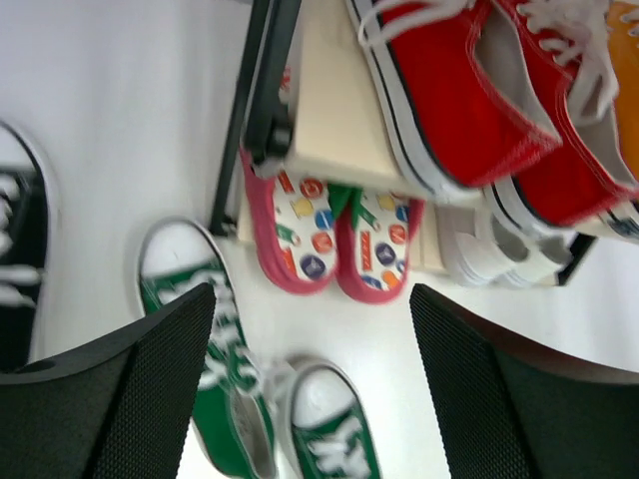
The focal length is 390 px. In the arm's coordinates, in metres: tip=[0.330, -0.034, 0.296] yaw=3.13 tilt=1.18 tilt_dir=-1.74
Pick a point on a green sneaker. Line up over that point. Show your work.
Green sneaker: pixel (326, 441)
Where the gripper would land: (227, 323)
Error right in the image ~ 0.104 m
Error up in the image ~ -0.107 m
Image right, in the arm's axes = (cos(yaw), sin(yaw)) = (cos(3.13), sin(3.13)) = (-1.000, 0.012)
Image up, in the arm's axes = (-sin(yaw), cos(yaw)) = (-0.012, -1.000)
Move = error right * image right + error up * image up = 0.104 * (-1.000, 0.012) + (-0.107) * (-0.012, -1.000) = (-0.103, 0.108) m
Target = tip + move = (0.330, -0.034) + (-0.103, 0.108) = (0.227, 0.074) m
Distance to move = sqrt((-0.103)**2 + 0.108**2) = 0.149 m
Lined up already (within 0.02 m)? 0.149 >= 0.02, so no
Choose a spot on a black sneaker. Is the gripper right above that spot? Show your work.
Black sneaker: pixel (27, 215)
Where the gripper would land: (227, 323)
Error right in the image ~ -0.170 m
Error up in the image ~ 0.089 m
Image right, in the arm's axes = (cos(yaw), sin(yaw)) = (cos(3.13), sin(3.13)) = (-1.000, 0.012)
Image up, in the arm's axes = (-sin(yaw), cos(yaw)) = (-0.012, -1.000)
Move = error right * image right + error up * image up = -0.170 * (-1.000, 0.012) + 0.089 * (-0.012, -1.000) = (0.169, -0.091) m
Target = tip + move = (0.330, -0.034) + (0.169, -0.091) = (0.499, -0.125) m
Distance to move = sqrt(0.169**2 + (-0.091)**2) = 0.192 m
Lined up (within 0.02 m)? 0.192 >= 0.02, so no
